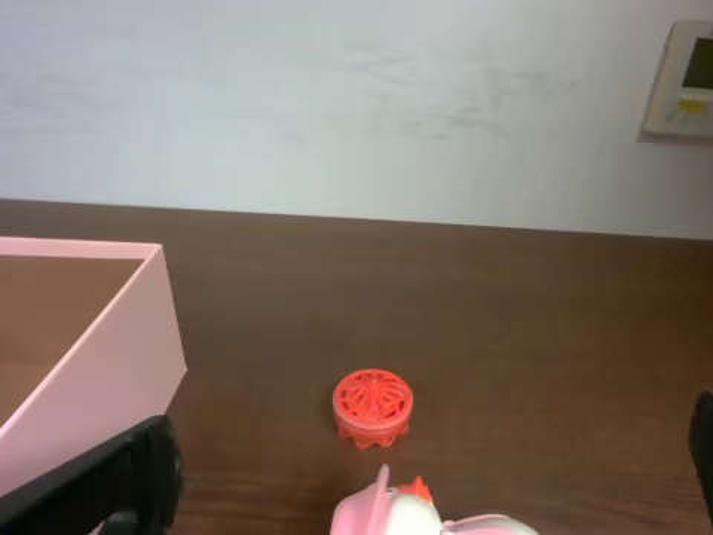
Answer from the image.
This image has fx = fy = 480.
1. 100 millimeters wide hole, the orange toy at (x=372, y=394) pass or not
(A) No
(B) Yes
(B)
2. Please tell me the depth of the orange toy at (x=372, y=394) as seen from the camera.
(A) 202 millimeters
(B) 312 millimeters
(B)
